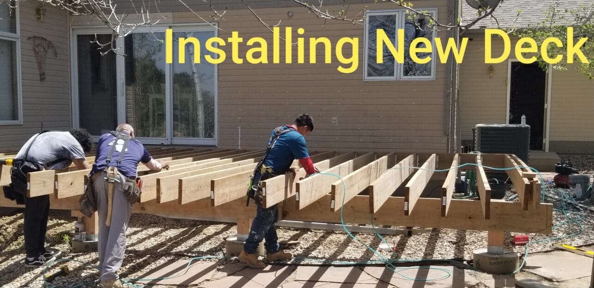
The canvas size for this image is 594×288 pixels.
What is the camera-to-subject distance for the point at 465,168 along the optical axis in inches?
369

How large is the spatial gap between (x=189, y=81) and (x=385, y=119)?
346 cm

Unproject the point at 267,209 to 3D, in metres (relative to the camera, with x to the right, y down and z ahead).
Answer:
(-0.29, 0.66, 6.23)

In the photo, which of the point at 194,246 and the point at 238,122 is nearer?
the point at 194,246

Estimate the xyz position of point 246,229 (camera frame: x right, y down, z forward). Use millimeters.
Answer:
(-568, 963, 7037)

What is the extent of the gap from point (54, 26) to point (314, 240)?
20.2ft

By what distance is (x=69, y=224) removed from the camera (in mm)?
9310

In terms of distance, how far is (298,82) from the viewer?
10528mm

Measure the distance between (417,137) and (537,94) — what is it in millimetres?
7955

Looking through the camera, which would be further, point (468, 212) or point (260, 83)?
point (260, 83)

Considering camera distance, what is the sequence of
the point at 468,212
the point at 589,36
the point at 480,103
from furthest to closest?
the point at 480,103
the point at 589,36
the point at 468,212

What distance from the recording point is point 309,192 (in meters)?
5.46

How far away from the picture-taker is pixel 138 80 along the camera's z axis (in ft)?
36.7

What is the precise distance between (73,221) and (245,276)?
4327mm

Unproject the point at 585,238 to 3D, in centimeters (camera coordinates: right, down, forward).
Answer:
(356, 118, 800)

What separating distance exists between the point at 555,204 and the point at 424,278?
465cm

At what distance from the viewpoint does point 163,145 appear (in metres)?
11.1

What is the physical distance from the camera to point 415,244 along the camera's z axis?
7.86 m

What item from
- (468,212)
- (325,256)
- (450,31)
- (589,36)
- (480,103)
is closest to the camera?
(468,212)

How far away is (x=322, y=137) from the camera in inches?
411

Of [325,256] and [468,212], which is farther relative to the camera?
[325,256]

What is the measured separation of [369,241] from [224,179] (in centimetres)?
293

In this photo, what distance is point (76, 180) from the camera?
6253mm
